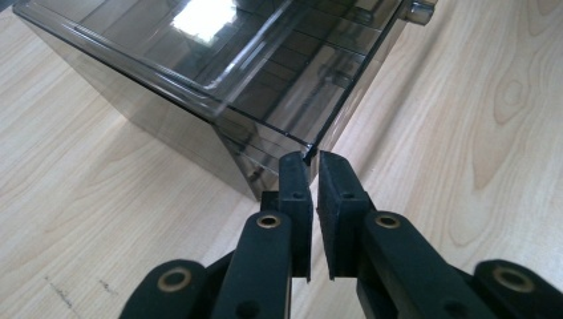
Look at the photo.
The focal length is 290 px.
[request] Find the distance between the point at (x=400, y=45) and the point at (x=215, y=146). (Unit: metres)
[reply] 0.199
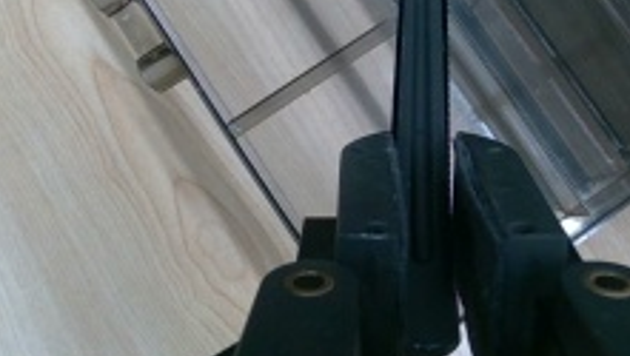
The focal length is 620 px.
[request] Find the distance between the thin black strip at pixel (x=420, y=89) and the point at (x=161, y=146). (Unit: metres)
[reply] 0.166
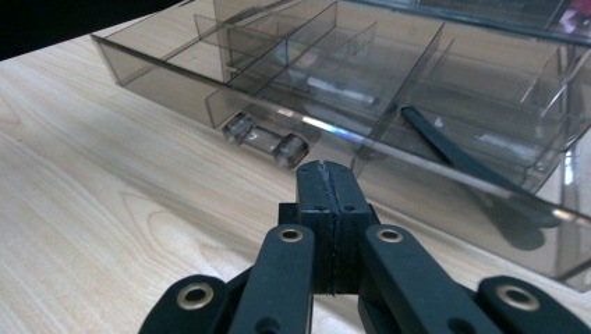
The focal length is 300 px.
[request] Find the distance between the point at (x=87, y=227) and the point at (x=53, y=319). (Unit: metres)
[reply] 0.053
